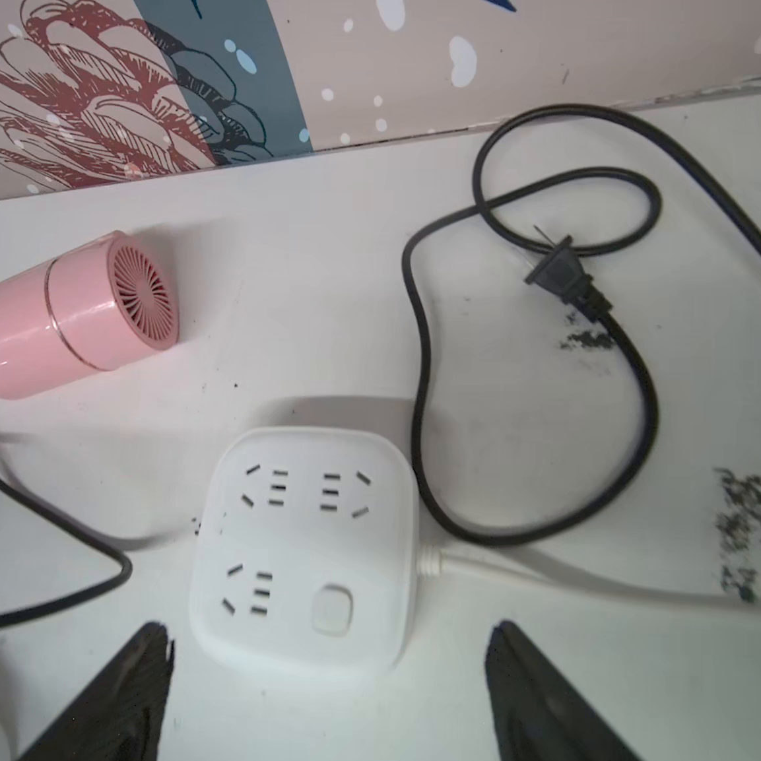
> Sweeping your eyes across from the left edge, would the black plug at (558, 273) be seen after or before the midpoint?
after
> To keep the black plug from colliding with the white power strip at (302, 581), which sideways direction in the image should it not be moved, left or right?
left
